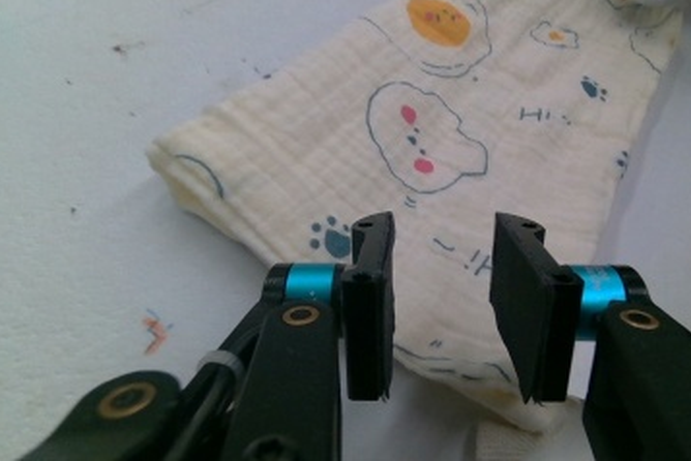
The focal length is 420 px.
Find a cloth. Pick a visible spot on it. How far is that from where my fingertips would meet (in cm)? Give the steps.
Where the fingertips would meet: at (438, 256), depth ≈ 11.4 cm
Cloth: at (457, 115), depth ≈ 19.6 cm
Forward = object depth - fingertip depth = 19.6 - 11.4 = 8.2 cm
Right of the fingertips ≈ 1.6 cm
Down from the fingertips ≈ -6.0 cm
Total distance = sqrt(forward^2 + right^2 + down^2) = sqrt(8.2^2 + 1.6^2 + (-6.0)^2) = 10.3 cm
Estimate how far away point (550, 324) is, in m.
0.07
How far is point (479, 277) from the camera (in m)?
0.15
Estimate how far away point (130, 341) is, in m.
0.12
